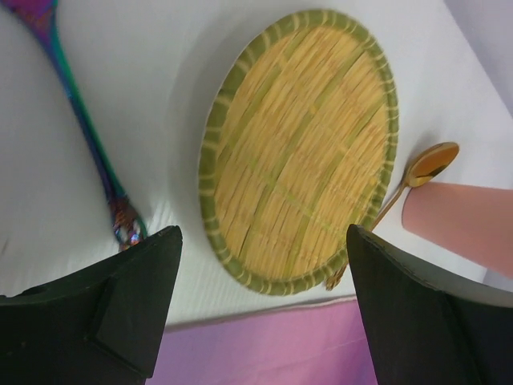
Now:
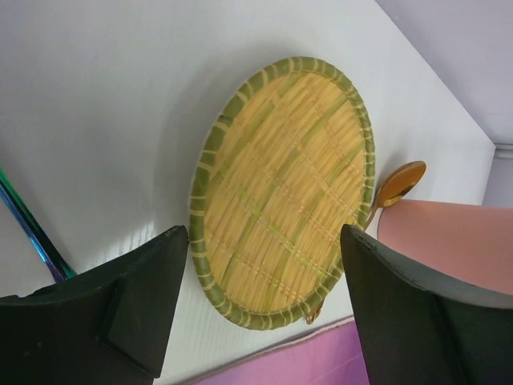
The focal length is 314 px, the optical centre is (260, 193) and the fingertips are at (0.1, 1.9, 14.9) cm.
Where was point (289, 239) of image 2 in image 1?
[308, 205]
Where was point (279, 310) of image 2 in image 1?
[300, 275]
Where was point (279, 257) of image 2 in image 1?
[298, 225]
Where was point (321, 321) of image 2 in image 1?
[339, 290]
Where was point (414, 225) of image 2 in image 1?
[442, 207]
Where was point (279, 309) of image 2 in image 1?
[300, 274]
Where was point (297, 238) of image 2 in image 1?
[316, 204]
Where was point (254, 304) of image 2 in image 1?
[275, 272]
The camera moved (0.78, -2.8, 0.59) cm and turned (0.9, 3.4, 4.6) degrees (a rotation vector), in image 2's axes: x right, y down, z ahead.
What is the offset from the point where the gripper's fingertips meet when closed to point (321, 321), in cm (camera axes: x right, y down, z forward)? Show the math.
In image 1: (339, 290)
Lens distortion: small
With the camera's turn undone = (339, 290) rotated by (-0.9, -3.4, -4.6) degrees = (327, 288)
Parallax in y = 288 - 321 = -33 px
Pixels from centre = 288 - 193 = 95 px
Depth = (focal length * move down - pixels from centre * move ahead) / parallax = (314 * (-2.8) - 95 * 0.59) / (-33) = (-879.2 - 56.05) / (-33) = -935.25 / (-33) = 28.3 cm
Right of the camera = (x - centre x) * depth / focal length = (321 - 260) * 28.3 / 314 = 5.5 cm
Down from the camera = (y - centre y) * depth / focal length = (321 - 193) * 28.3 / 314 = 11.5 cm
Offset = (right, down, depth) - fingertips = (5.5, 11.5, 28.3) - (0.1, 1.9, 14.9) = (5.4, 9.6, 13.4) cm
Would the fingertips close on that exact spot? no
